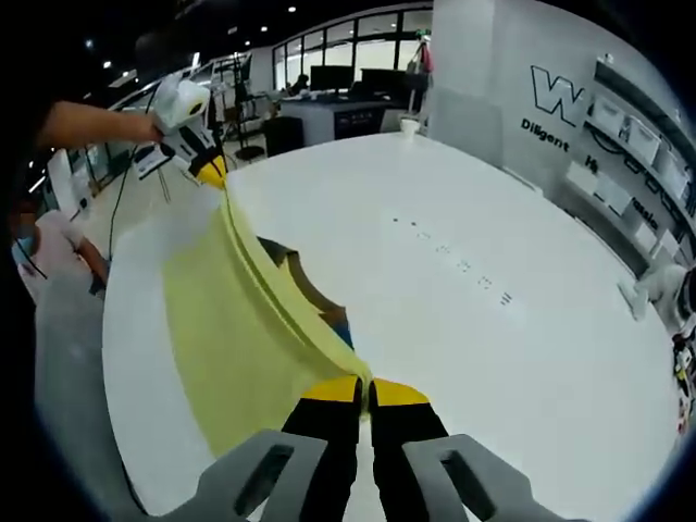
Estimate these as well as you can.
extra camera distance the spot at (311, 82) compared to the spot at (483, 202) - 144.5 centimetres
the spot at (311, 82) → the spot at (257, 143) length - 152.0 centimetres
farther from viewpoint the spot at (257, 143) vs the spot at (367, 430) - The spot at (257, 143)
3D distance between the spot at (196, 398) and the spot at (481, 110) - 137.2 centimetres
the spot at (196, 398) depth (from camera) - 17.3 centimetres
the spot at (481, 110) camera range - 81.4 centimetres
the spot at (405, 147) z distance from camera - 70.4 centimetres
